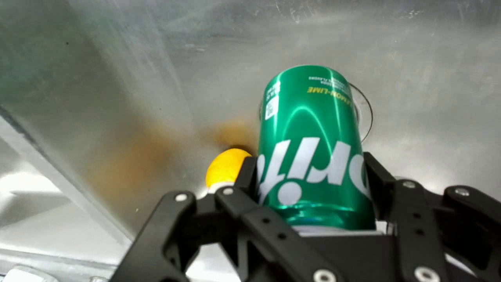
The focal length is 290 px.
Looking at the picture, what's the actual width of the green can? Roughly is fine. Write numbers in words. Forty-nine millimetres.
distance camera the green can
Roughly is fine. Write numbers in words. One hundred thirty-three millimetres.
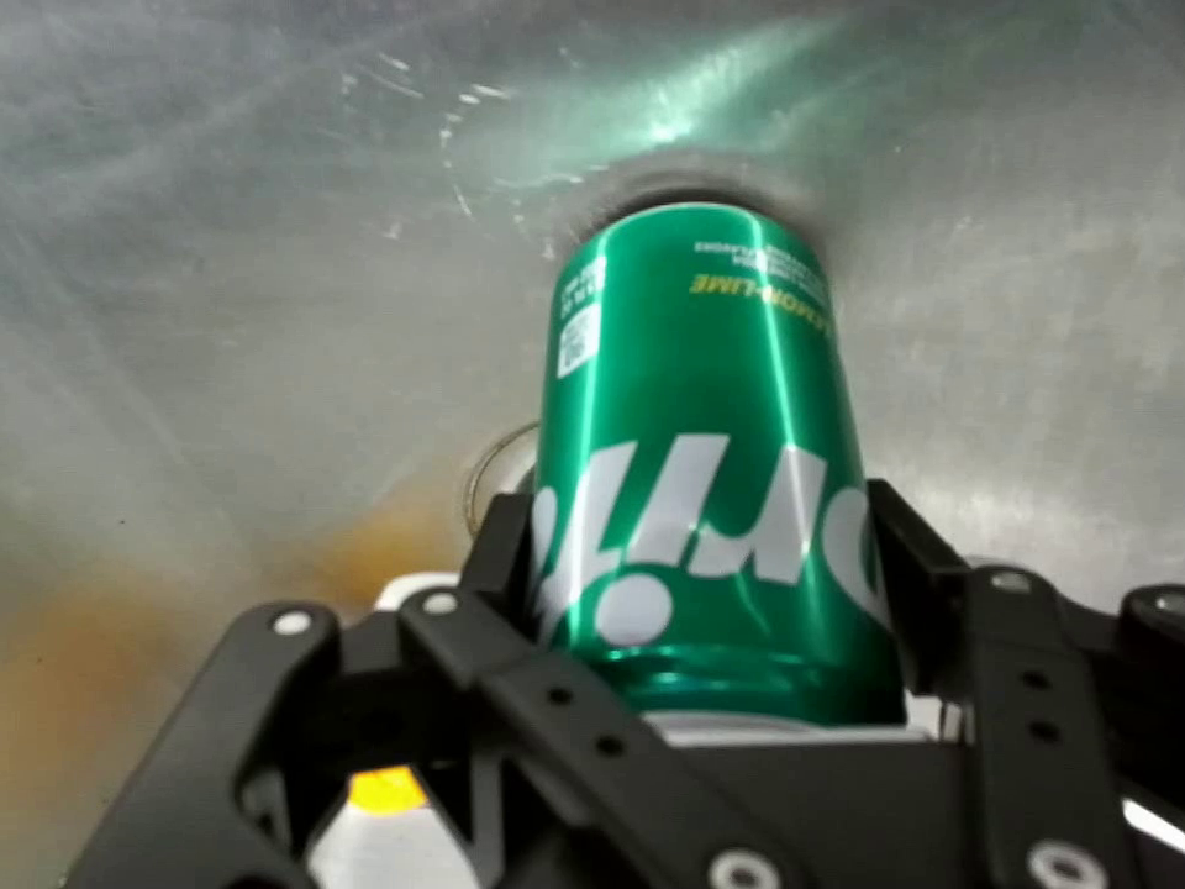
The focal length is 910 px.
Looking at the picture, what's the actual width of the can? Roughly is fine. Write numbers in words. Forty-nine millimetres.
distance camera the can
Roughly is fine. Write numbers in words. One hundred thirty millimetres.
